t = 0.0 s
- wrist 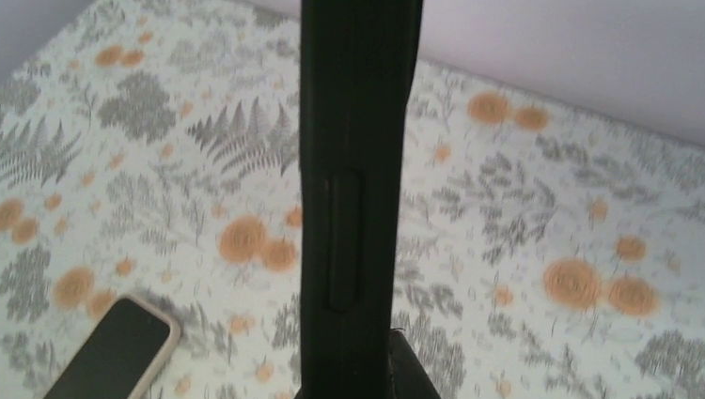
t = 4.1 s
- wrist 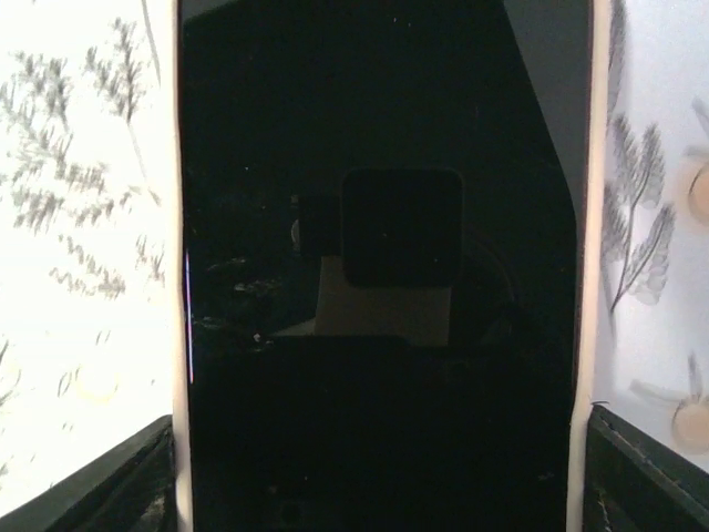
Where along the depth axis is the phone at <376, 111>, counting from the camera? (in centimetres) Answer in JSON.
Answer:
{"answer_cm": 8.6}
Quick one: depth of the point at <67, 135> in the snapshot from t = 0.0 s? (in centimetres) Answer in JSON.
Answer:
{"answer_cm": 49.0}
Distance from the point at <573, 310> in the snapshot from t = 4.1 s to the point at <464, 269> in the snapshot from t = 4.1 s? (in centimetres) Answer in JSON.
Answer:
{"answer_cm": 2.2}
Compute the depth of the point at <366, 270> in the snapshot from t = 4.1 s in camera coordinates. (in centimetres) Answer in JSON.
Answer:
{"answer_cm": 8.7}
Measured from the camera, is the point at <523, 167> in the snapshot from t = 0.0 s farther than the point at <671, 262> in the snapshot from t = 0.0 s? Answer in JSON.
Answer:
{"answer": true}
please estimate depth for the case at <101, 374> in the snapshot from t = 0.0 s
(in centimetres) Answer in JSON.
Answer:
{"answer_cm": 32.6}
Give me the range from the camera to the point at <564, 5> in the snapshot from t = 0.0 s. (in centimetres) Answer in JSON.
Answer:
{"answer_cm": 31.2}
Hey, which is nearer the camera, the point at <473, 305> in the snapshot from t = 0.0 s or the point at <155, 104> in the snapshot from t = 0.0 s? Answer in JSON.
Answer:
{"answer": "point at <473, 305> in the snapshot from t = 0.0 s"}
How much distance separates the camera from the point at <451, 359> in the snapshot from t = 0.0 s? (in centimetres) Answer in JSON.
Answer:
{"answer_cm": 29.2}
